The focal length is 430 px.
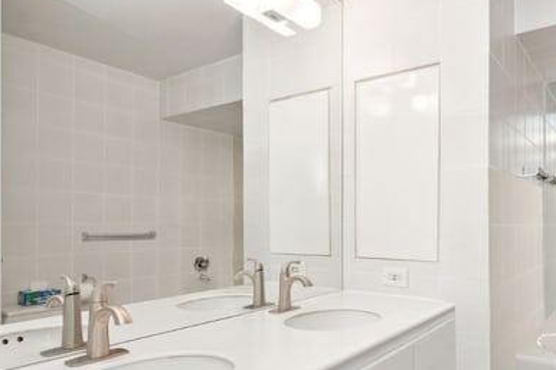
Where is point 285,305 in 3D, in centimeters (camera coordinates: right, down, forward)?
(4, 48, 165)

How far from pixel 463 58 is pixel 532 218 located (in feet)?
3.58

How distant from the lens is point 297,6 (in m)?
1.88

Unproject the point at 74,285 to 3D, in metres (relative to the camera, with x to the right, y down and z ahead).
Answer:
(-0.48, 0.24, 1.08)

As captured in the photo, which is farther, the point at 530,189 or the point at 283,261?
the point at 530,189

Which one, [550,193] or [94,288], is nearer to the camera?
[94,288]

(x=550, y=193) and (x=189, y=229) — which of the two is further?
(x=550, y=193)

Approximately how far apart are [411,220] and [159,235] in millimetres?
1076

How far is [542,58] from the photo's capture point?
227cm

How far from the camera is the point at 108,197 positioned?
1178 mm

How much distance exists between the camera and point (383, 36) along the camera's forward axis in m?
1.99

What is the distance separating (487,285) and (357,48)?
4.07 ft

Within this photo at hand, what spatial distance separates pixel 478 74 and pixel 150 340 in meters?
1.54

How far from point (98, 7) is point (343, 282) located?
56.7 inches

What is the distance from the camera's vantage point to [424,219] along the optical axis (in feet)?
5.85

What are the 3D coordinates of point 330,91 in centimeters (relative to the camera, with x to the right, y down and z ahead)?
(26, -44, 207)

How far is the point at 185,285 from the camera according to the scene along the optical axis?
1.34 m

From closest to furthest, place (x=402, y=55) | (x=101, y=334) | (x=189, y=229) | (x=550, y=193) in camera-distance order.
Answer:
(x=101, y=334)
(x=189, y=229)
(x=402, y=55)
(x=550, y=193)

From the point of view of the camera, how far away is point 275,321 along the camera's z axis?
146 cm

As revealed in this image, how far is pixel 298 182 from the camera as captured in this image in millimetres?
1904

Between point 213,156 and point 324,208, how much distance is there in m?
0.71

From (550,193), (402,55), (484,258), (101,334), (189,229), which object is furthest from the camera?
(550,193)

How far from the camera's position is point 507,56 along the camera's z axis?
75.3 inches
